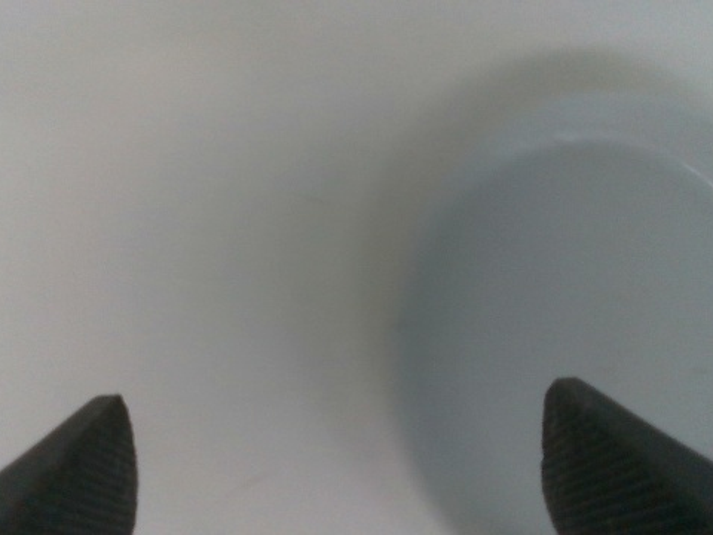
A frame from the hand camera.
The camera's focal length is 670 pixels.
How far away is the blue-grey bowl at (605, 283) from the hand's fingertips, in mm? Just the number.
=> 152
